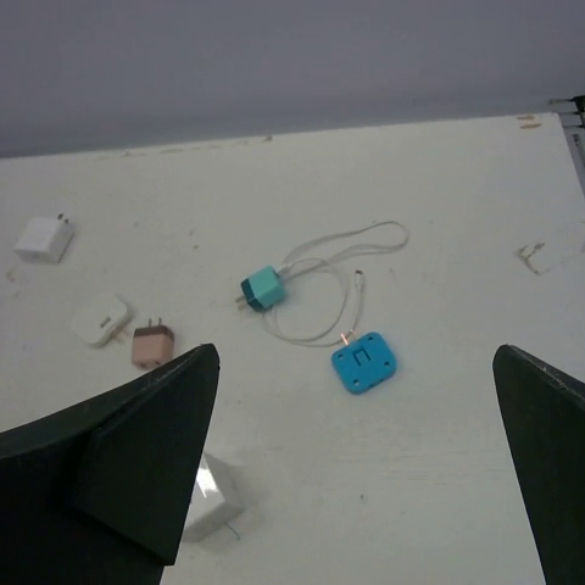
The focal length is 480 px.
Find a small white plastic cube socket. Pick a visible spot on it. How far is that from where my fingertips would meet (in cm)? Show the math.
Where the fingertips would meet: pixel (355, 357), depth: about 14.9 cm
Small white plastic cube socket: pixel (45, 238), depth: about 65.3 cm
Ahead = object depth - fingertip depth = 65.3 - 14.9 = 50.4 cm
Right of the fingertips: about -43.1 cm
Down from the fingertips: about -10.3 cm
Distance = sqrt(ahead^2 + right^2 + down^2) = sqrt(50.4^2 + (-43.1)^2 + (-10.3)^2) = 67.1 cm
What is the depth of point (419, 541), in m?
0.460
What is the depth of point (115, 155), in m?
0.762
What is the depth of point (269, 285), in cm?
57.4
